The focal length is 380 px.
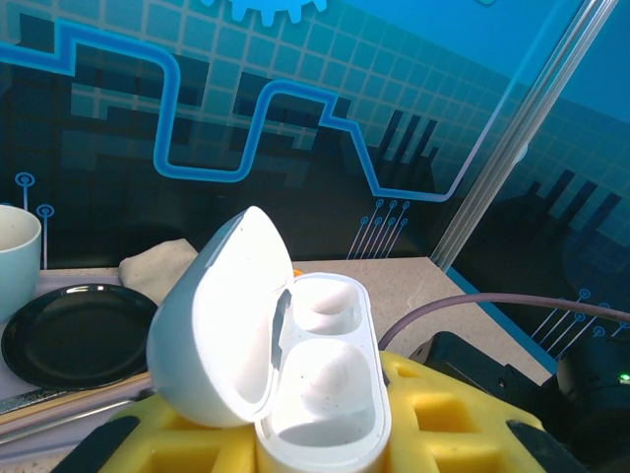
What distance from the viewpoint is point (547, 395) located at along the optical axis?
248mm

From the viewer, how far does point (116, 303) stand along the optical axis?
17.62 inches

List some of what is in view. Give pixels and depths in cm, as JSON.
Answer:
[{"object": "cup", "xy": [15, 255], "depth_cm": 35.8}, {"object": "white charging case", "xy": [330, 379], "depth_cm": 6.8}]

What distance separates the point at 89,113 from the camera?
0.411 meters

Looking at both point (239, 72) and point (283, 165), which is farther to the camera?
point (283, 165)

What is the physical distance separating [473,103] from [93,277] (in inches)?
26.62

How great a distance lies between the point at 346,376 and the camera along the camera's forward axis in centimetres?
6.8

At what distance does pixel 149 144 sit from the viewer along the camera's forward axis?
0.461m

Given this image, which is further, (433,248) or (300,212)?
(433,248)

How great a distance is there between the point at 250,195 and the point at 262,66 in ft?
0.601

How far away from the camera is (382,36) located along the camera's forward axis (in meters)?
0.527

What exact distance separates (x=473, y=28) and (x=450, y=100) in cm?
11.2

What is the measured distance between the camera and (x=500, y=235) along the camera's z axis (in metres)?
0.818

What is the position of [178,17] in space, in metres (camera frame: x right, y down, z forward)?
(-0.144, -0.230, 0.400)

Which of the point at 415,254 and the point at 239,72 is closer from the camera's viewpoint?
the point at 239,72

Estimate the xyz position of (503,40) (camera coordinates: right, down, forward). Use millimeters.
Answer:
(316, -327, 636)

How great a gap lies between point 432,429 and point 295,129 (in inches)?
20.34

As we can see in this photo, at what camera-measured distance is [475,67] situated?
2.105 ft
